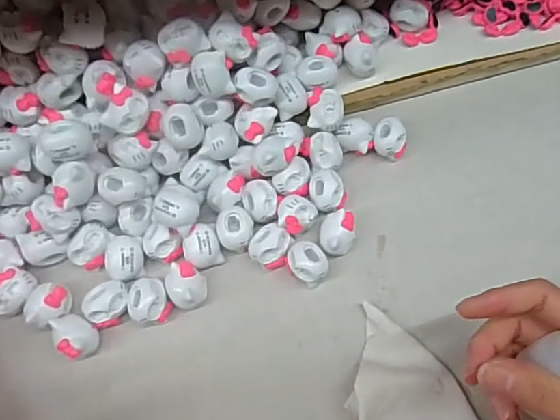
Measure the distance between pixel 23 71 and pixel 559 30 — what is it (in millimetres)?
337

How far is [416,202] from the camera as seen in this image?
327 millimetres

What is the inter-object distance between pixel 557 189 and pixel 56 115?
0.311 metres

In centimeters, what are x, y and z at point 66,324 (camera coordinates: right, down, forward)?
(-11.3, 6.2, 30.8)

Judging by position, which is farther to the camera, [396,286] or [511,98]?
[511,98]

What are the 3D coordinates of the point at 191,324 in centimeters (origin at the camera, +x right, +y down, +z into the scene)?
(-4.9, 6.7, 31.8)

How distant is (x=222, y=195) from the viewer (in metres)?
0.324

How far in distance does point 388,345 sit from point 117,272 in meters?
0.158

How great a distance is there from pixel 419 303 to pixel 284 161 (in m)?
0.116

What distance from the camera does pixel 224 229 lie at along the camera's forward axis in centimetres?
31.5

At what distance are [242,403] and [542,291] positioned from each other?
0.171 m

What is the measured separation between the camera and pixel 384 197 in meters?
0.331

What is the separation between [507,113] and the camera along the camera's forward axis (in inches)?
13.50

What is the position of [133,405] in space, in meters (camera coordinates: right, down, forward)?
(-0.078, 0.107, 0.305)

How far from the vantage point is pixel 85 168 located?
12.27 inches

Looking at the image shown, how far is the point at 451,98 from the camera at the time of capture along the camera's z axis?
1.137ft

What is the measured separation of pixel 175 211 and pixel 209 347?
8.1cm

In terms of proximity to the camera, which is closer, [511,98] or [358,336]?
[358,336]

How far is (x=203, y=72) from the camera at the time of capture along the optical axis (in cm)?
30.7

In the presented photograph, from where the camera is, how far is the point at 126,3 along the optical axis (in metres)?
0.317
